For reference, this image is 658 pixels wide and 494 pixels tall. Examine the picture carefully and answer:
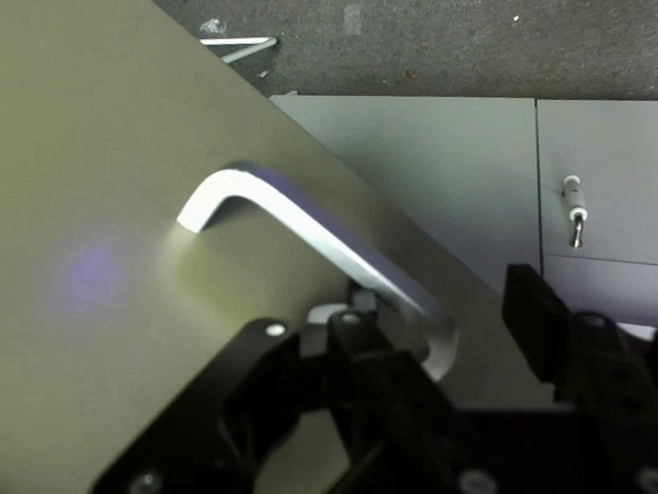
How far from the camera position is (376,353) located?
4.11 inches

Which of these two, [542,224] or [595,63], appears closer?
[542,224]

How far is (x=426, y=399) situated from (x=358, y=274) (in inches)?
2.86

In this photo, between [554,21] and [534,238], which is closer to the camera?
[534,238]

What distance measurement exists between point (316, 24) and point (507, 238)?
89.0cm

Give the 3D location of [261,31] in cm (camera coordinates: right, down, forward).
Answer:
(-17.3, -55.5, 130.0)

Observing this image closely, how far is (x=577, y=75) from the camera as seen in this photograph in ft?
3.695

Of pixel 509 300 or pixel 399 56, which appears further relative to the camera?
pixel 399 56

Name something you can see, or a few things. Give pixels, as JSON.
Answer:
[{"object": "handle bar", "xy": [309, 230]}]

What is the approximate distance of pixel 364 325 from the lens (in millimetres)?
122

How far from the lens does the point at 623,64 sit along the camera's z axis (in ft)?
3.580

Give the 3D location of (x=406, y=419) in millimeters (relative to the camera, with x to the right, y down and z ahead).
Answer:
(13, 29, 83)

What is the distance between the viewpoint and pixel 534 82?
115.7 centimetres

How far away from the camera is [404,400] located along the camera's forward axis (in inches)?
3.48

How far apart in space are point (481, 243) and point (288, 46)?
3.009 feet

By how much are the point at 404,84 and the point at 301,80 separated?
269 millimetres

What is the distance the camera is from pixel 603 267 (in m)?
0.520

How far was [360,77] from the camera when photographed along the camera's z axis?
1.269 m
